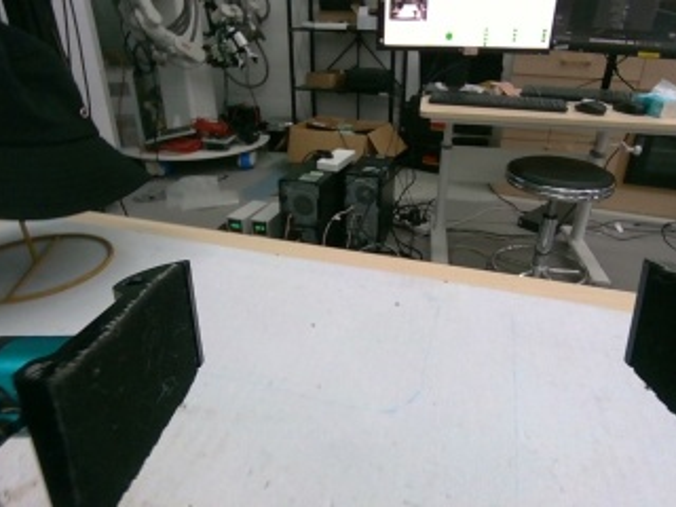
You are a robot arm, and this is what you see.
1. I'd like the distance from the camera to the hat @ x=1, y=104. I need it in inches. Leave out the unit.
15.6
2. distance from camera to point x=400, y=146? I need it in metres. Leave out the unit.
2.883
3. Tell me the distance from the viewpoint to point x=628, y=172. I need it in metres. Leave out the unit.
2.248
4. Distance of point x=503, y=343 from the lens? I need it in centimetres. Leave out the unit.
39.9
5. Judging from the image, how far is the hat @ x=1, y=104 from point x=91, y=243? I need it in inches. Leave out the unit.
8.7
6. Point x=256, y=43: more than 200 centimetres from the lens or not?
yep
